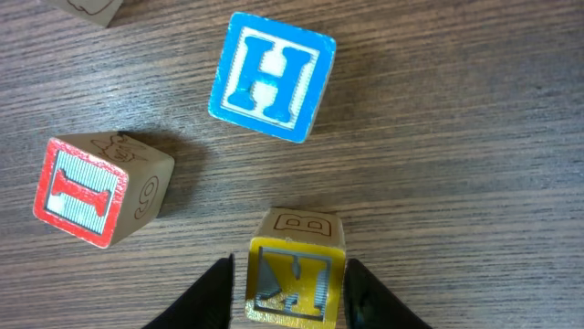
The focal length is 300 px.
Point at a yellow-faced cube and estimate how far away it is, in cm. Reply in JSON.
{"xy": [297, 248], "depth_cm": 9.2}
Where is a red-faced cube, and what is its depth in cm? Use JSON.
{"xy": [106, 173], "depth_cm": 9.7}
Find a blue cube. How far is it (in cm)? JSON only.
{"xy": [276, 60], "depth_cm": 8.5}
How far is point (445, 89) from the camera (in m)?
0.109
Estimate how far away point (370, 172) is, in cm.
11.7
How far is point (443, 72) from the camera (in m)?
0.108
